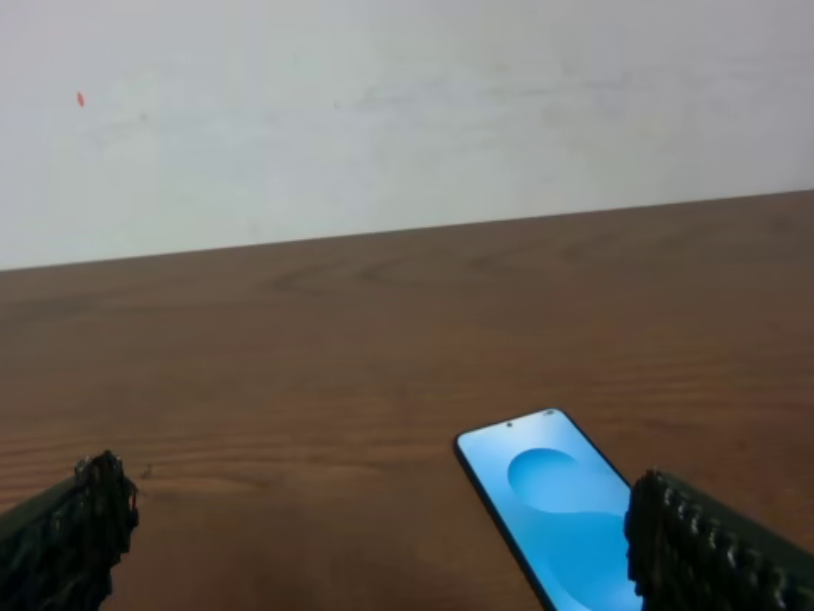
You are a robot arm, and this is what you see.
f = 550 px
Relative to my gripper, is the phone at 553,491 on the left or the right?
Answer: Right, as far as I can tell.
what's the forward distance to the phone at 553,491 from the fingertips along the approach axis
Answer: Still 14.9 cm.
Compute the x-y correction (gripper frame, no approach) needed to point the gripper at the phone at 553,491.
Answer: You'd move 9.4 cm to the right and 14.5 cm down.
